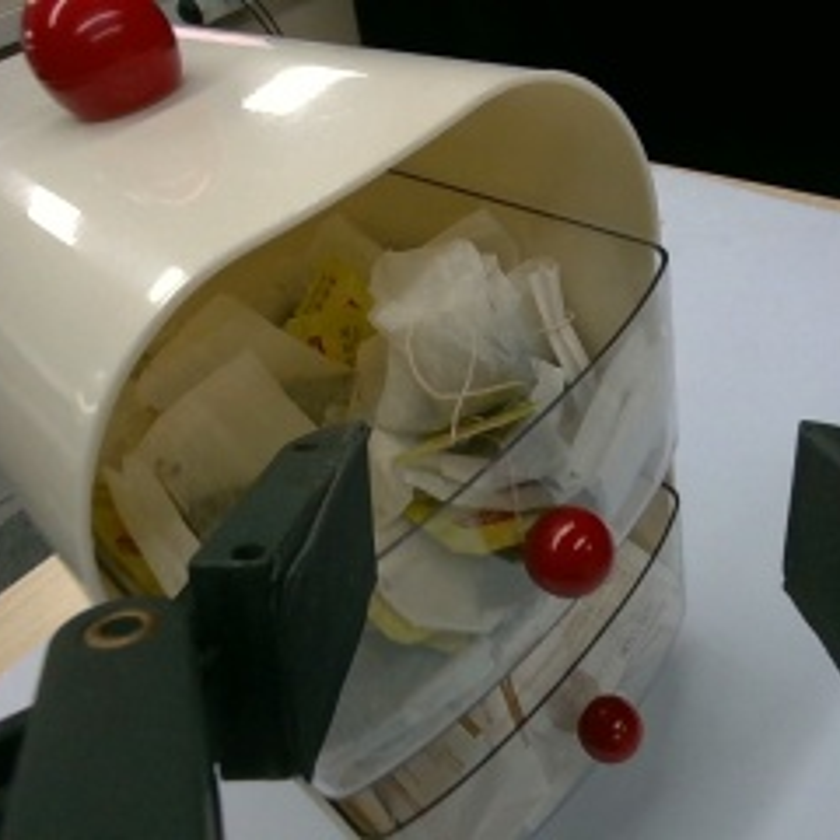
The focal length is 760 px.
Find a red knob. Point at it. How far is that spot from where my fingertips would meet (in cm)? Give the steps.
Where the fingertips would meet: at (586, 470), depth ≈ 11.4 cm
Red knob: at (610, 726), depth ≈ 19.6 cm
Ahead = object depth - fingertip depth = 19.6 - 11.4 = 8.2 cm
Right of the fingertips ≈ 1.3 cm
Down from the fingertips ≈ 7.2 cm
Total distance = sqrt(ahead^2 + right^2 + down^2) = sqrt(8.2^2 + 1.3^2 + 7.2^2) = 11.0 cm
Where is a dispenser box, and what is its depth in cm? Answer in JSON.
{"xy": [463, 187], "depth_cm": 18.4}
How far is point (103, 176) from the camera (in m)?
0.121
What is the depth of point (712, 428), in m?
0.344
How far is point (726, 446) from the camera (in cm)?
33.6
